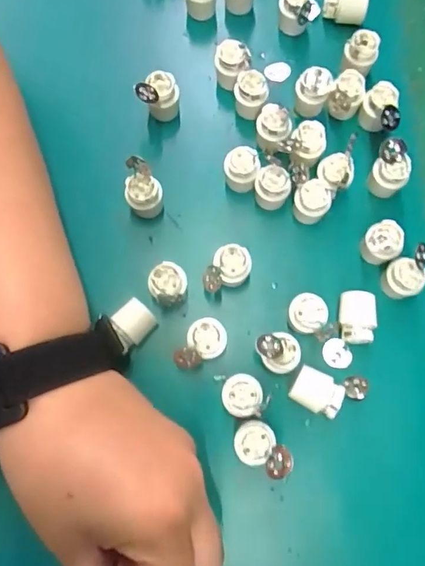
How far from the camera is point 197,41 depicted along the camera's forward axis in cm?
33.9

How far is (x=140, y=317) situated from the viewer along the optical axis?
26.3 cm

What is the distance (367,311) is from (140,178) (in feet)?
0.492

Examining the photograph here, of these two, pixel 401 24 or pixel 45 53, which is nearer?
pixel 401 24

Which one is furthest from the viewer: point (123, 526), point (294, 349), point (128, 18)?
point (128, 18)

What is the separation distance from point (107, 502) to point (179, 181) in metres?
0.191

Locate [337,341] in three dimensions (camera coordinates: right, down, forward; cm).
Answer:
(7.4, 3.4, 27.1)

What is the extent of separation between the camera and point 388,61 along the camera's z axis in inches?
12.49

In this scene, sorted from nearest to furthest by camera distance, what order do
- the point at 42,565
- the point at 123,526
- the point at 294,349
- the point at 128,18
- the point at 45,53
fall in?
the point at 123,526 → the point at 294,349 → the point at 42,565 → the point at 128,18 → the point at 45,53

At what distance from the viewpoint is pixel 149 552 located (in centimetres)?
19.1

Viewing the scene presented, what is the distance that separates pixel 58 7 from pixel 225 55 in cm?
19.3

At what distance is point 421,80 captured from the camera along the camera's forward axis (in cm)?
31.7

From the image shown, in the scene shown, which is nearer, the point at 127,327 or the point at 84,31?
the point at 127,327

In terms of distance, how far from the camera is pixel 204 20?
12.81 inches

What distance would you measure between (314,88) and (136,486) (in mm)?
240

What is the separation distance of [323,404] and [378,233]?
0.102 m

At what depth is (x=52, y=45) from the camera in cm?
40.8

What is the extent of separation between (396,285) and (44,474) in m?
0.202

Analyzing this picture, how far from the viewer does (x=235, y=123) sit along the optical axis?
311 mm

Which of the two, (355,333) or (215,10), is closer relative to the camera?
(355,333)

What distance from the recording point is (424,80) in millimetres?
318

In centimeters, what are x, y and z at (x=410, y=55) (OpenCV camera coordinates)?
(14.0, -16.1, 32.0)

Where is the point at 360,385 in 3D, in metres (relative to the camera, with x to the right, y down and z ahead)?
(0.084, 0.058, 0.263)
